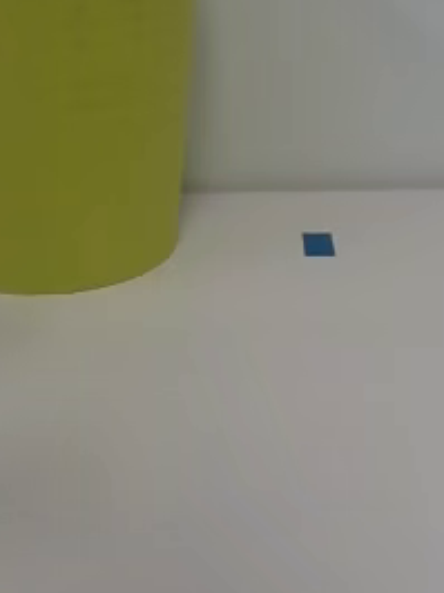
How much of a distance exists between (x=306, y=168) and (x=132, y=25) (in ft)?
0.803

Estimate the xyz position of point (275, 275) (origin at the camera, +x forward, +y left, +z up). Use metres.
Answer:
(0.532, -0.031, 0.012)

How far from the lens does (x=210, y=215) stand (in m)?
0.625

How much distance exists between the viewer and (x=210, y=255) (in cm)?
56.0

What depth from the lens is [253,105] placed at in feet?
2.114

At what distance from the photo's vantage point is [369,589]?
11.85 inches

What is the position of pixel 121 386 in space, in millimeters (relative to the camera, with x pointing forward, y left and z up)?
(417, 48, -44)

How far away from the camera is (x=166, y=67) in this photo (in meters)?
0.483

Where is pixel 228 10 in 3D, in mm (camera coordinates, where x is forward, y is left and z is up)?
(613, -3, 195)

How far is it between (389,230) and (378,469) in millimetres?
266

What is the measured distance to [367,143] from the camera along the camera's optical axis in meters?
0.661

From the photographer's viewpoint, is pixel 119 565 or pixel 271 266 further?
pixel 271 266

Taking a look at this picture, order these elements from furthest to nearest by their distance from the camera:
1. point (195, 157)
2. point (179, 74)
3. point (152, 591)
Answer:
point (195, 157) → point (179, 74) → point (152, 591)

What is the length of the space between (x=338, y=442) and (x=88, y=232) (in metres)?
0.197

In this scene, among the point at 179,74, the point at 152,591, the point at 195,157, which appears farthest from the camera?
the point at 195,157

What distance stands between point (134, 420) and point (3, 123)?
0.578 feet

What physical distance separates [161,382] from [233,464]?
0.073m

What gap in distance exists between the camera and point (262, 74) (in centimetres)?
63.4

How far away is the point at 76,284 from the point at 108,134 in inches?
3.55

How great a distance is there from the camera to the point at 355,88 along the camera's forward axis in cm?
64.1

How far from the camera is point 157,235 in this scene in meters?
0.533

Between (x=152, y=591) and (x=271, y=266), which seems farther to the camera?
(x=271, y=266)
